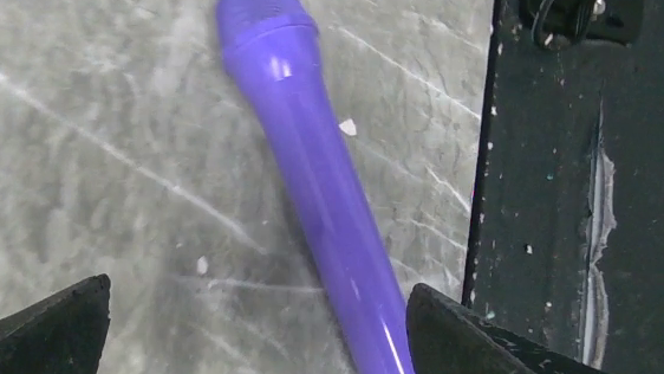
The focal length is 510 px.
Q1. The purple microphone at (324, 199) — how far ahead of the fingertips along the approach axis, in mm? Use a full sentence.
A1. Measured along the approach axis, the fingertips are short of the purple microphone at (324, 199) by 78mm.

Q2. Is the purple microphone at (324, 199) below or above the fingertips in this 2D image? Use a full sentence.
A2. The purple microphone at (324, 199) appears above the fingertips in the 2D image.

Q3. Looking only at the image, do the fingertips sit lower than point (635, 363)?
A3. No.

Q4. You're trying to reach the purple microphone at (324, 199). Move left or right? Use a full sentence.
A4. In this image, the purple microphone at (324, 199) sits on the gripper's right.

